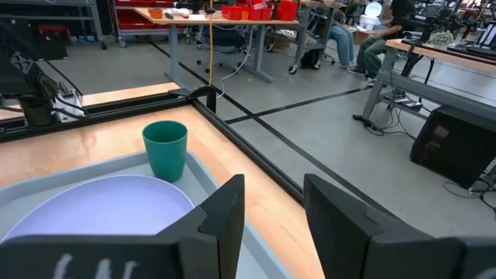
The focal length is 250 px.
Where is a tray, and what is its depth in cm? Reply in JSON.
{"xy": [26, 194], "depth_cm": 41.8}
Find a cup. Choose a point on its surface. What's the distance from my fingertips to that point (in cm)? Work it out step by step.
Where the fingertips would meet: pixel (273, 183), depth ≈ 10.9 cm
Cup: pixel (164, 132), depth ≈ 48.3 cm
Ahead = object depth - fingertip depth = 48.3 - 10.9 = 37.4 cm
Right of the fingertips ≈ -17.3 cm
Down from the fingertips ≈ -3.3 cm
Total distance = sqrt(ahead^2 + right^2 + down^2) = sqrt(37.4^2 + (-17.3)^2 + (-3.3)^2) = 41.3 cm
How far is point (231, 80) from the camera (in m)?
3.239
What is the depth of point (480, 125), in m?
1.653
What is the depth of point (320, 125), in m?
2.453
